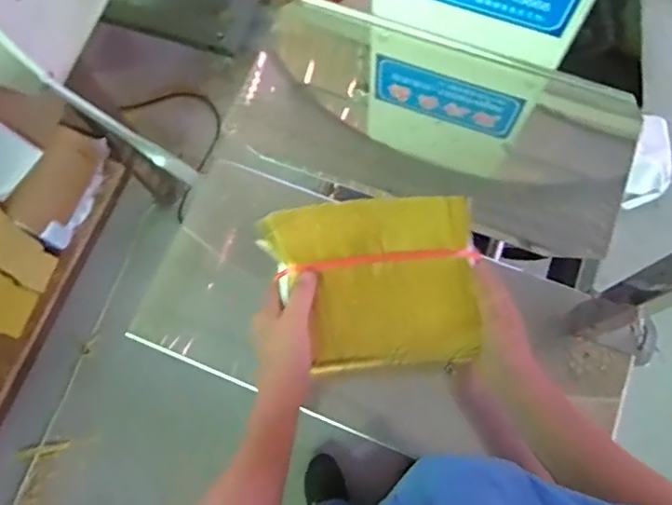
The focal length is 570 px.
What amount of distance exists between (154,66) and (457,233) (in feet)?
4.28

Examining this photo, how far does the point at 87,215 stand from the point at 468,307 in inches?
33.66

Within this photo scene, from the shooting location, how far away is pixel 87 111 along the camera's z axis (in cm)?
70.1

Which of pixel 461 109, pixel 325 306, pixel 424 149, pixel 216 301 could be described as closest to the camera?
pixel 325 306

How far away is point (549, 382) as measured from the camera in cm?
53.9

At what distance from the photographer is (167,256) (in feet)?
4.87

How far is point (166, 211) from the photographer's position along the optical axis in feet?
4.73

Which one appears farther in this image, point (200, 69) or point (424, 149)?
point (200, 69)

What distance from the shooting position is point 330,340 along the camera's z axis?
0.56 meters

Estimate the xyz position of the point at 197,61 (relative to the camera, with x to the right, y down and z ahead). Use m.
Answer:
(-0.400, -0.551, 1.660)

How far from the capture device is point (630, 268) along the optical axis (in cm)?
145.5

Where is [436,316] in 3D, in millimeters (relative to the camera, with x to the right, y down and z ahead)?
(100, 63, 569)

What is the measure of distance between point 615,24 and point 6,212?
989 mm

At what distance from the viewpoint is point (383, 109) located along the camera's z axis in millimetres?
993

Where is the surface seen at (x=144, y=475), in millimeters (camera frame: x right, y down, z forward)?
(-471, 549, 1414)

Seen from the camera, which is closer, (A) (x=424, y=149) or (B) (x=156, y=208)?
(A) (x=424, y=149)

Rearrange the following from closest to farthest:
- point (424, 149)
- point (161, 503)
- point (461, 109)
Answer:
point (461, 109) → point (424, 149) → point (161, 503)

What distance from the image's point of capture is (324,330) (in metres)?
0.56

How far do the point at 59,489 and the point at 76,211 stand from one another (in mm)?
690

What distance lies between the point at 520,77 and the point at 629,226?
88.1cm

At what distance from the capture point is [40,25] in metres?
0.66

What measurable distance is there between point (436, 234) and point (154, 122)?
1225 millimetres

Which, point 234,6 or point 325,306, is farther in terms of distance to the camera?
point 234,6
